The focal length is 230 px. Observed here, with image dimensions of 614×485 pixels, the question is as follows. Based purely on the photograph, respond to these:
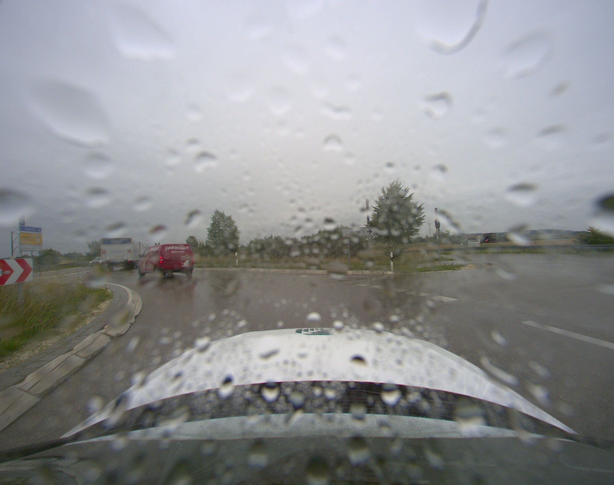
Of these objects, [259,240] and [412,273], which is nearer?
[412,273]

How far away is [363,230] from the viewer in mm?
12575

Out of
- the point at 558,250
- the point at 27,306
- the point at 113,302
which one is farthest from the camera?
the point at 558,250

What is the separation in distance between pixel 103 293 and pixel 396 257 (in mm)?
17158

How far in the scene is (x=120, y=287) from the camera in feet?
27.9

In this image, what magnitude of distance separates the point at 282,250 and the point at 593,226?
28479 millimetres

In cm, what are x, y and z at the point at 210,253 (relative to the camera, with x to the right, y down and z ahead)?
(-1808, 212, 4137)

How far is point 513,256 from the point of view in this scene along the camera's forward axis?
65.8ft

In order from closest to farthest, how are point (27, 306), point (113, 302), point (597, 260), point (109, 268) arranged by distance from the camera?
point (27, 306) → point (113, 302) → point (597, 260) → point (109, 268)

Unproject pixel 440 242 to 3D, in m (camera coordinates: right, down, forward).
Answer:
(7.72, 0.07, 13.73)

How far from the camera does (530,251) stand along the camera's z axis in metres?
21.9

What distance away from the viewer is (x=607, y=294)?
19.1ft

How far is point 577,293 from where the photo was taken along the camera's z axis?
19.4 feet

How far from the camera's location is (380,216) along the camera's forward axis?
18.9 m

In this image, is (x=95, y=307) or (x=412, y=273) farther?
(x=412, y=273)

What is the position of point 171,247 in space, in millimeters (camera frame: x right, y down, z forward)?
(-7597, 322, 12473)

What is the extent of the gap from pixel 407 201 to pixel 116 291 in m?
18.4

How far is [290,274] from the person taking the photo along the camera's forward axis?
12927 mm

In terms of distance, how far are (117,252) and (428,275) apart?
2913 cm

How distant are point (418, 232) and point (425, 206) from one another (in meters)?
2.13

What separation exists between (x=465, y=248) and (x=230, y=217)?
2898cm

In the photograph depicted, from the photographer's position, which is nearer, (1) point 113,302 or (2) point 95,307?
(2) point 95,307

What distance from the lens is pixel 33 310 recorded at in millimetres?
4455
